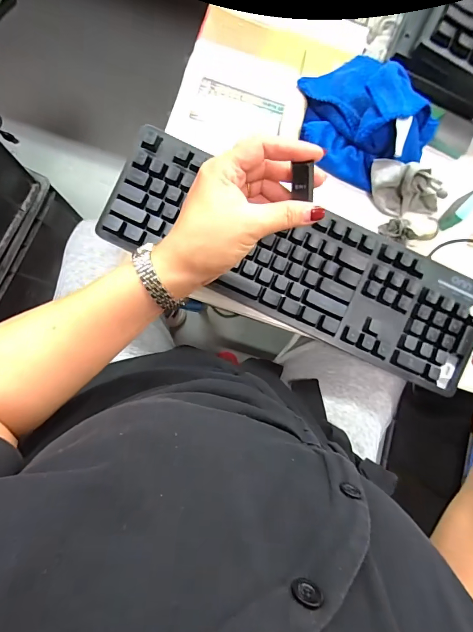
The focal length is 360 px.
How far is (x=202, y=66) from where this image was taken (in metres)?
0.435

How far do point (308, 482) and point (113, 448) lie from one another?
108mm

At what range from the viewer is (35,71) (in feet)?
4.221

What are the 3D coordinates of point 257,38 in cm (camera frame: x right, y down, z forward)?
(2.6, -34.2, 44.1)

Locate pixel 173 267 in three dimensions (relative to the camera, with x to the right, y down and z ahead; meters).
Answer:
(-0.047, -0.036, 0.266)

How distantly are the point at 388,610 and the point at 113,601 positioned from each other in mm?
123

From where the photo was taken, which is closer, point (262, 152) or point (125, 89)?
point (262, 152)

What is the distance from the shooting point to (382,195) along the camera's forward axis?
42.5 centimetres

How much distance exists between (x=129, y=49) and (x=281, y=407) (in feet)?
5.111

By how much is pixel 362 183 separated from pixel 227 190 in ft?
0.783

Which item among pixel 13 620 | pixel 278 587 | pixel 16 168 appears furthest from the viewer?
pixel 16 168

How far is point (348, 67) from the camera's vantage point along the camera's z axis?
0.427m

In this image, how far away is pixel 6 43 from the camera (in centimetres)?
119.8

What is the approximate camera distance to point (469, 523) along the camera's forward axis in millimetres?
315

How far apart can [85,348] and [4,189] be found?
57.6 centimetres

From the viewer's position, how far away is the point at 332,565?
155 millimetres

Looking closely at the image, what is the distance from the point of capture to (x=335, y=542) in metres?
0.166

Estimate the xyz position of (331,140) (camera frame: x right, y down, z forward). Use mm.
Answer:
(112, -207, 422)

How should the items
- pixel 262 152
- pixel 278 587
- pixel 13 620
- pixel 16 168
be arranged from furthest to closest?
pixel 16 168
pixel 262 152
pixel 278 587
pixel 13 620

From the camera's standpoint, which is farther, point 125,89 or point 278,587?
point 125,89

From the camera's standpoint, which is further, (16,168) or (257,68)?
(16,168)

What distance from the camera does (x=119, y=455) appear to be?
162mm

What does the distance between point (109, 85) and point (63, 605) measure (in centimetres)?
169.3
